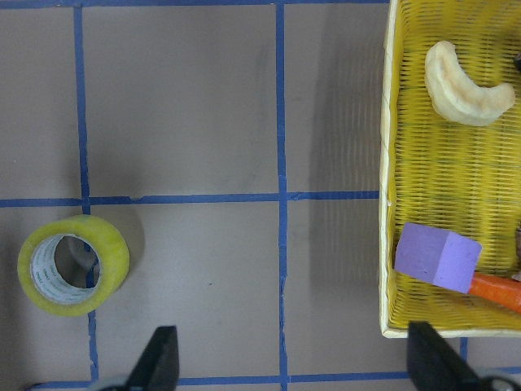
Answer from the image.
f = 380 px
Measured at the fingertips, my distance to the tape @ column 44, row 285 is 15.4 inches.
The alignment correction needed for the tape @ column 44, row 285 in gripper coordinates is 10.6 inches left and 3.0 inches down.
